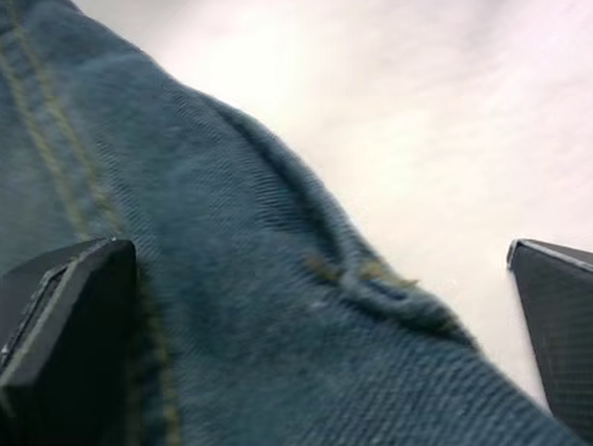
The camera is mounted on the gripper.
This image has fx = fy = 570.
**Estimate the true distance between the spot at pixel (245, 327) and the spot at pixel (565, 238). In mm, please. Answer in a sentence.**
The Euclidean distance from the spot at pixel (245, 327) to the spot at pixel (565, 238) measures 62 mm.

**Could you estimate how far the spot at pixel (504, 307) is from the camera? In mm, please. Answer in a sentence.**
The camera sees the spot at pixel (504, 307) at a depth of 102 mm.

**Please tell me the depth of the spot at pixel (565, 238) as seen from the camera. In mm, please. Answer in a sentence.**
The spot at pixel (565, 238) is at a depth of 105 mm.

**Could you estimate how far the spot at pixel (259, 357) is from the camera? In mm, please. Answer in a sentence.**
The distance from the camera to the spot at pixel (259, 357) is 81 mm.

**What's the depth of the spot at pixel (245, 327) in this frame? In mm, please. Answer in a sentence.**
The camera's distance to the spot at pixel (245, 327) comes out to 84 mm.

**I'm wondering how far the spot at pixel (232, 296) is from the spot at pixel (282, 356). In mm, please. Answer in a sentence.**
A straight line from the spot at pixel (282, 356) to the spot at pixel (232, 296) would be 14 mm long.

